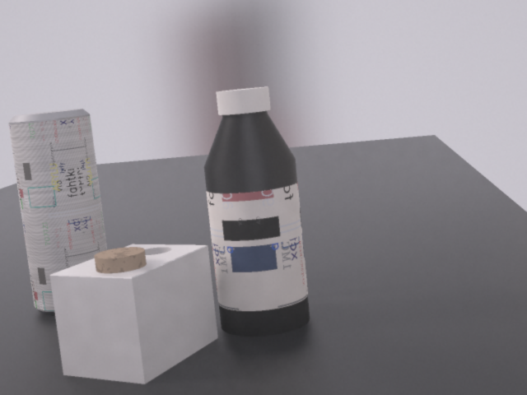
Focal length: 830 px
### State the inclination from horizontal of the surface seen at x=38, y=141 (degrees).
90

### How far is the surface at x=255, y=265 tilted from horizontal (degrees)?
90

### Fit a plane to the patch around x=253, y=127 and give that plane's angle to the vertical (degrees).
26

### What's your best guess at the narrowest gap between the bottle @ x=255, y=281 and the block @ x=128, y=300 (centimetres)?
0.8

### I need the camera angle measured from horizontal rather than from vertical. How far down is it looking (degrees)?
8

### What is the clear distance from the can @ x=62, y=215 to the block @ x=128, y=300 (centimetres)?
7.0

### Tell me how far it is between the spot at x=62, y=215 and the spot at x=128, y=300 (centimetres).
15.1

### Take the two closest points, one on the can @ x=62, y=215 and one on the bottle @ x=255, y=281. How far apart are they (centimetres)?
10.0

